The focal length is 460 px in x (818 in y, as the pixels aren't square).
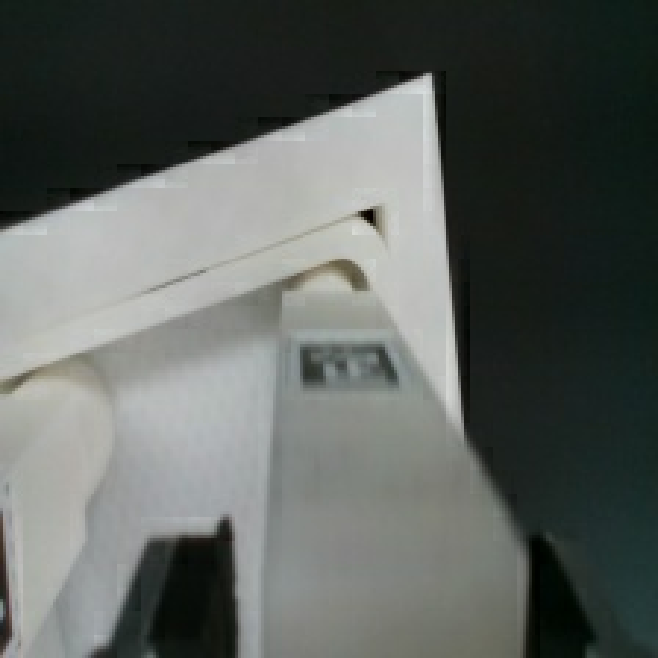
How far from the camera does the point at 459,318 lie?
0.20 metres

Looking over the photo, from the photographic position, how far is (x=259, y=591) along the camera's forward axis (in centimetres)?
20.2

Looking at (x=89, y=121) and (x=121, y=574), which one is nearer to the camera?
(x=89, y=121)

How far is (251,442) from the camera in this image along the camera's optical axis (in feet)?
0.64

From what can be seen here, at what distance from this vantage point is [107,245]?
0.16 meters

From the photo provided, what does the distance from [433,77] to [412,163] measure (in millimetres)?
36

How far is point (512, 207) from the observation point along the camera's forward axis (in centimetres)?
19.3

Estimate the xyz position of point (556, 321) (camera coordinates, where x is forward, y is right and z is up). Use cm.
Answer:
(19.9, 9.5, 0.0)

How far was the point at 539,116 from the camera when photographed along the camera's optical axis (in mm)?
189

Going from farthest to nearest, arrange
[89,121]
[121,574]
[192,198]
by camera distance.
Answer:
[121,574] > [89,121] > [192,198]

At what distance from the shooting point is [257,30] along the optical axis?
0.584ft

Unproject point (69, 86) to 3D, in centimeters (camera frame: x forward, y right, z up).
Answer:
(17.5, -9.9, 5.0)

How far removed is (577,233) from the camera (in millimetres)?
196

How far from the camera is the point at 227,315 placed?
0.617ft

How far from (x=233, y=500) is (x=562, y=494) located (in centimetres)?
14.5

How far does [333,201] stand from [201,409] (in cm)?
7.7

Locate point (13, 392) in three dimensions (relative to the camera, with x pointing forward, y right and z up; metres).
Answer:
(0.160, -0.110, -0.013)

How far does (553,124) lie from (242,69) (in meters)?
0.13

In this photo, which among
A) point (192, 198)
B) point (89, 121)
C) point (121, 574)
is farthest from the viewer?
point (121, 574)

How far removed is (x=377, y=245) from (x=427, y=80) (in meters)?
0.04

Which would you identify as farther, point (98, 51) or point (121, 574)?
point (121, 574)

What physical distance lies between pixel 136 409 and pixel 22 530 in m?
0.06

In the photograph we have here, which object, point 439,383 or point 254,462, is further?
point 254,462
